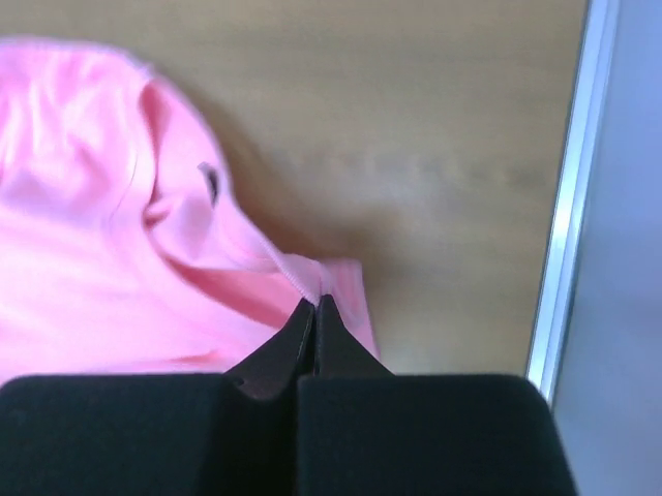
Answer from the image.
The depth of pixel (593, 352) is twenty-two centimetres.
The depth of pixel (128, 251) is twenty-four centimetres.
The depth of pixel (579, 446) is twenty-two centimetres.
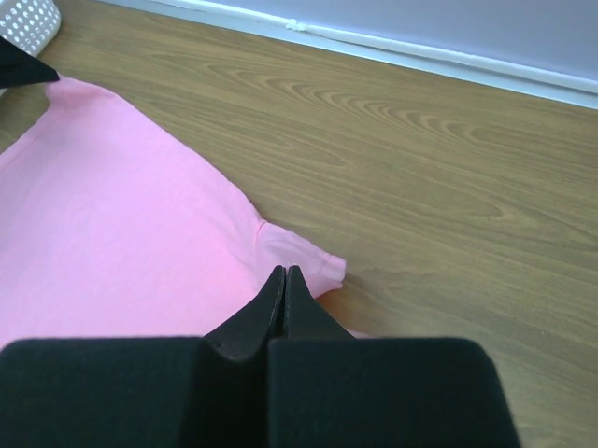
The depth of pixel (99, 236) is forty centimetres.
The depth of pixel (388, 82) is forty-one centimetres.
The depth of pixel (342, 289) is thirty-three centimetres.
